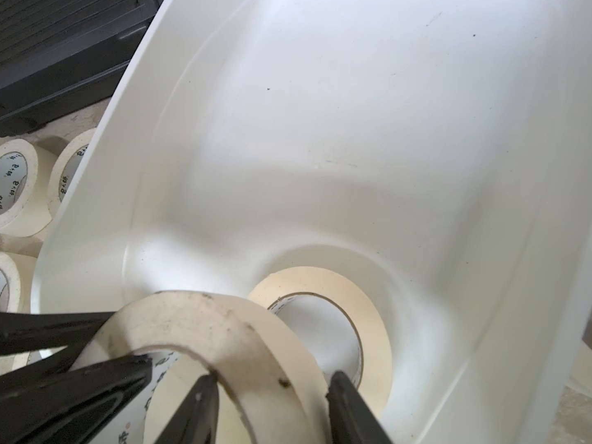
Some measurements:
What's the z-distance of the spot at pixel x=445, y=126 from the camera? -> 25.7 cm
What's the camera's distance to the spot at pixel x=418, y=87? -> 27.1 cm
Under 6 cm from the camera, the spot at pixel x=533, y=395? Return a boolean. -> False
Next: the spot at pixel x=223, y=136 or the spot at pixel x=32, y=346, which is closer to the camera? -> The spot at pixel x=32, y=346
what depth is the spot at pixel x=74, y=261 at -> 22.1 cm
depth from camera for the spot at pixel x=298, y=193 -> 26.8 cm
